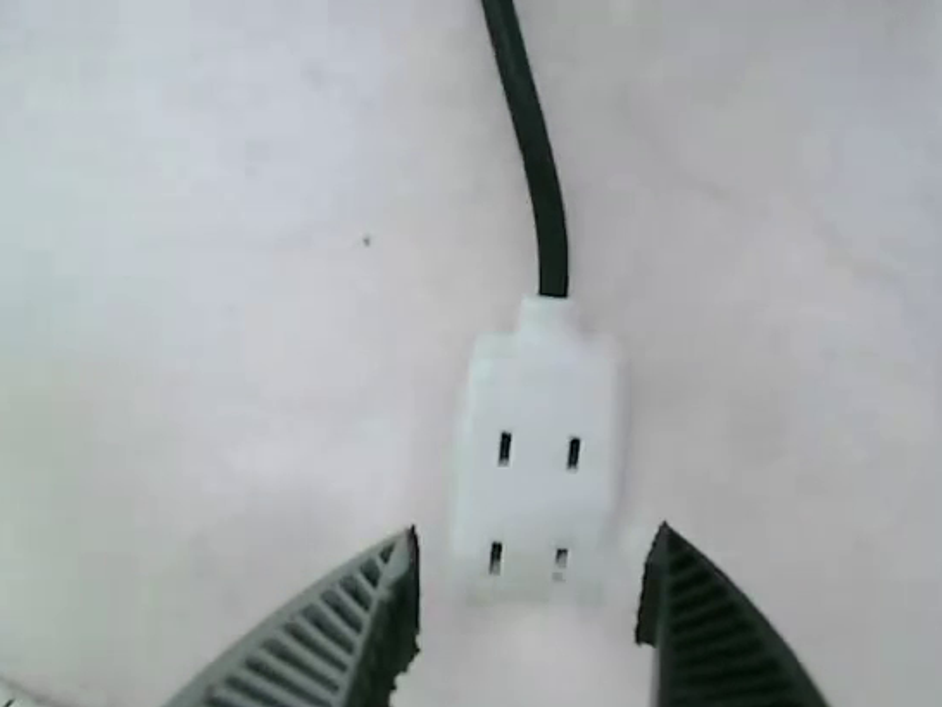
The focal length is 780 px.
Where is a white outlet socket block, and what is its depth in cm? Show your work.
Location: (540, 447)
Edge pixels: (456, 444), (621, 455)
Apparent size = √((621 - 456)² + (455 - 444)²) = 165 px
Real size ≈ 3.3 cm
Depth = focal length · real size / apparent size = 780 · 3.3 / 165 = 15.6 cm
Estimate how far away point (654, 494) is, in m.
0.159
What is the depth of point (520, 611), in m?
0.171
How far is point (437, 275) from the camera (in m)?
0.146
